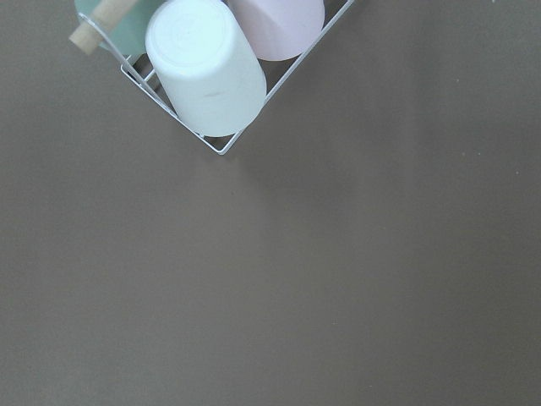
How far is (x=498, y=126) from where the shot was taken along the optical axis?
0.387 metres

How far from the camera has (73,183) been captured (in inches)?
15.52

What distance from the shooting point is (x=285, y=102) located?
393mm

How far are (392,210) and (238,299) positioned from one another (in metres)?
0.174

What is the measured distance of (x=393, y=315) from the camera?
0.382m

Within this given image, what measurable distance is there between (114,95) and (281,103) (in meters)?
0.169

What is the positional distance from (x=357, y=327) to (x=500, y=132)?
0.237 meters

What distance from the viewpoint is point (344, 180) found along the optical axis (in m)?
0.388

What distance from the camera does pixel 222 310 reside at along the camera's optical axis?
38.6 centimetres

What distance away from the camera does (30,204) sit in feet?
1.294

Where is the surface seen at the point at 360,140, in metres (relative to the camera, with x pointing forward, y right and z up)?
(0.390, 0.089, 0.064)

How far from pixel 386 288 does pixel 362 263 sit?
0.033 metres

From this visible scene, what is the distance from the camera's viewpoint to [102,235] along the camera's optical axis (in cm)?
39.1

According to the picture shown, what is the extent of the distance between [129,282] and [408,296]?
0.274 m

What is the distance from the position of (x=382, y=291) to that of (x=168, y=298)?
0.209 m

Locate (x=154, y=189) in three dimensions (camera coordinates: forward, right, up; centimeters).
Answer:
(39.2, -11.6, 1.6)

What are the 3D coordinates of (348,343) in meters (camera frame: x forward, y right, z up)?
(0.382, 0.075, -0.134)

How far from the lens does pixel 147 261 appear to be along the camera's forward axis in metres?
0.389
